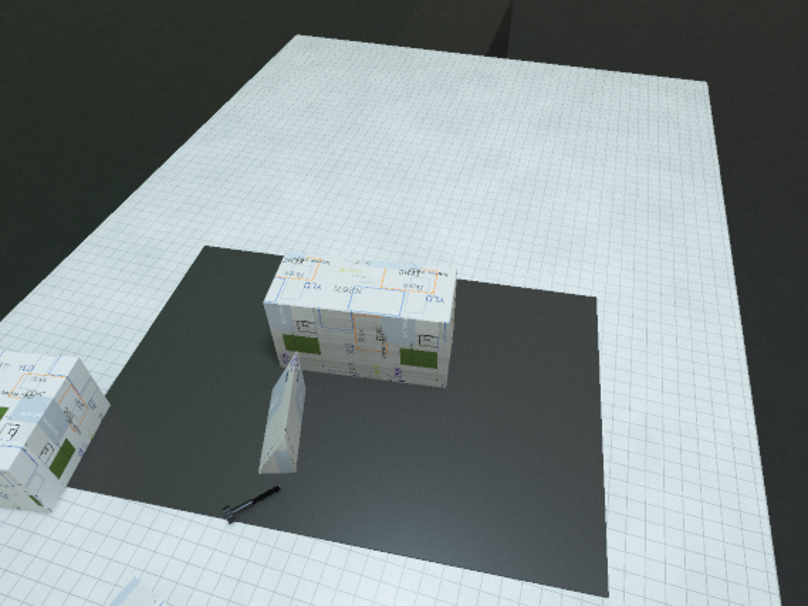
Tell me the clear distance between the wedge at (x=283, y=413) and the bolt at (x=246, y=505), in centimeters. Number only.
1.1
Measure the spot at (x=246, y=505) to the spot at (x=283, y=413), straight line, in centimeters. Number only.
6.5
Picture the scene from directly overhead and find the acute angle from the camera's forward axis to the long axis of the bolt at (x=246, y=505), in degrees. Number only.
60
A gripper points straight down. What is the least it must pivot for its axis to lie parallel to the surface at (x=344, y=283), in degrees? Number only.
90
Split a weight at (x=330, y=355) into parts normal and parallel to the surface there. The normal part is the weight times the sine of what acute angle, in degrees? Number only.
0
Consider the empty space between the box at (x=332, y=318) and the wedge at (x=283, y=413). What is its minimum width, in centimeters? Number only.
1.7
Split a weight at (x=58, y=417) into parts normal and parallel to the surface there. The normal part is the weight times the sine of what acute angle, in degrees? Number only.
0
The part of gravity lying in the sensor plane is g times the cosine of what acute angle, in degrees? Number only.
48
